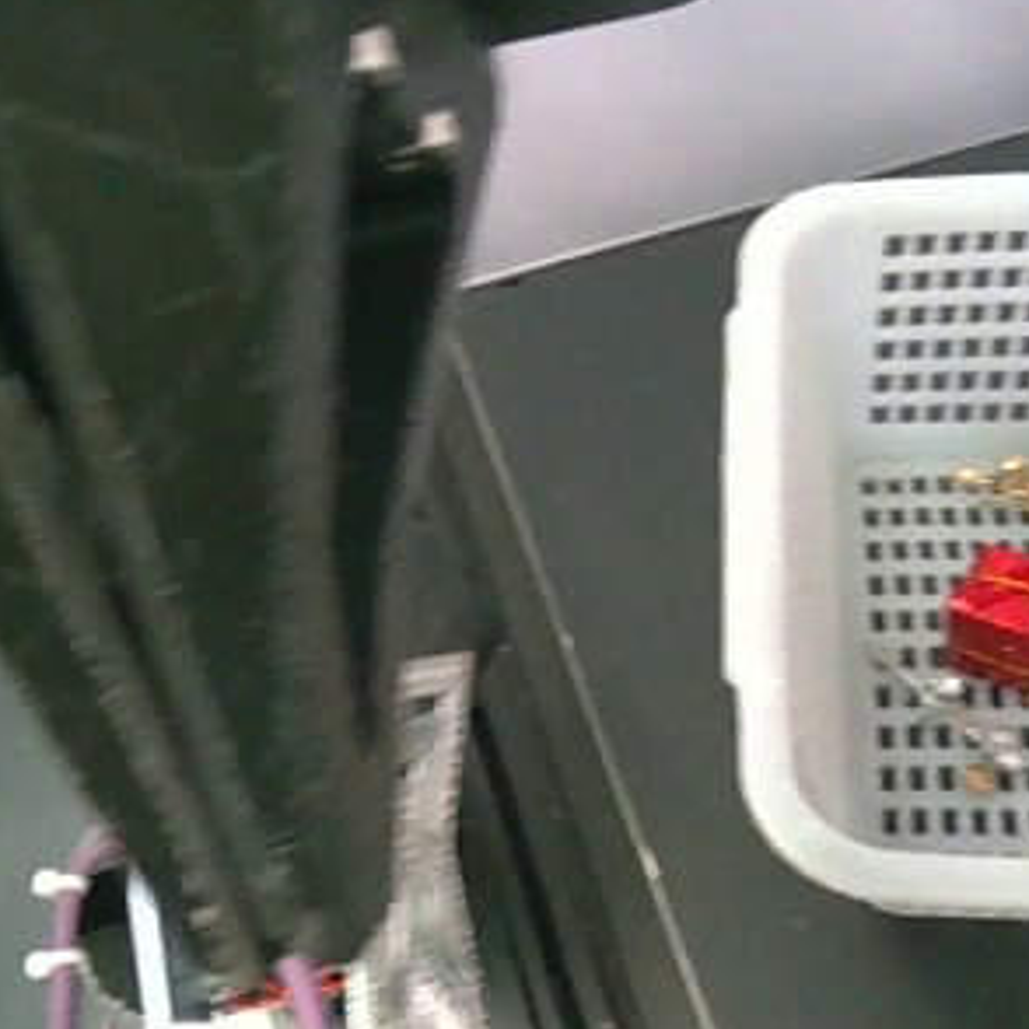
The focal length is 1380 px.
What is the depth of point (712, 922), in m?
0.446
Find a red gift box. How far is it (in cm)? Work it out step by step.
Location: (1013, 614)
Opposite edges: (991, 681), (1028, 553)
Size in the image = sqrt((1028 - 991)^2 + (681 - 553)^2) = 133 px
True size ≈ 4.5 cm
Distance from the camera = focal length * true size / size in the image = 1380 * 4.5 / 133 = 46.7 cm
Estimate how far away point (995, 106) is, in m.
0.695
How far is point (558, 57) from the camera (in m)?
0.603
